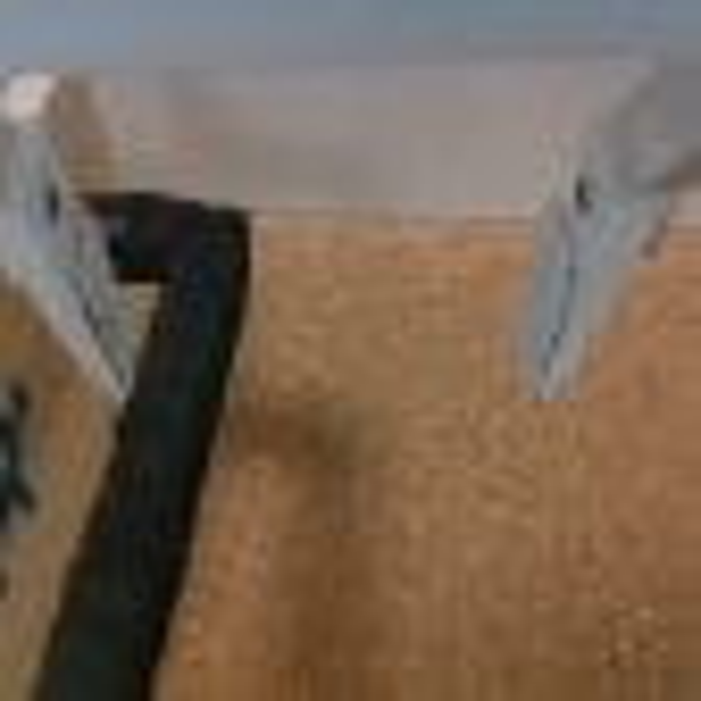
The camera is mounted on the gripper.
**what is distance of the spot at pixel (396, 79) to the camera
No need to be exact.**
46 centimetres

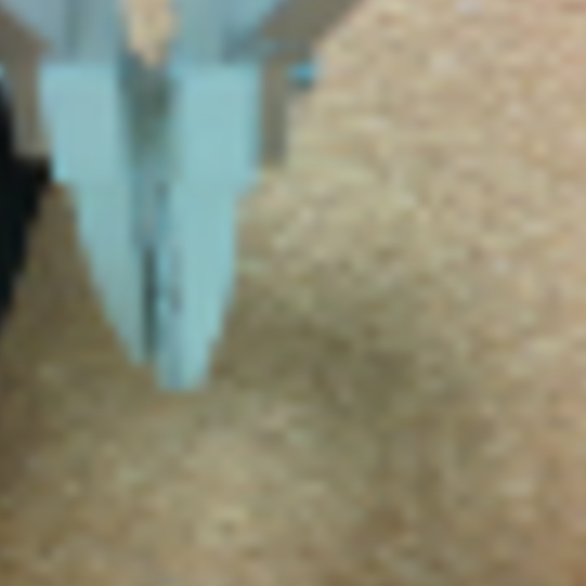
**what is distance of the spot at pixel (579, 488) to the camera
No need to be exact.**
29 centimetres

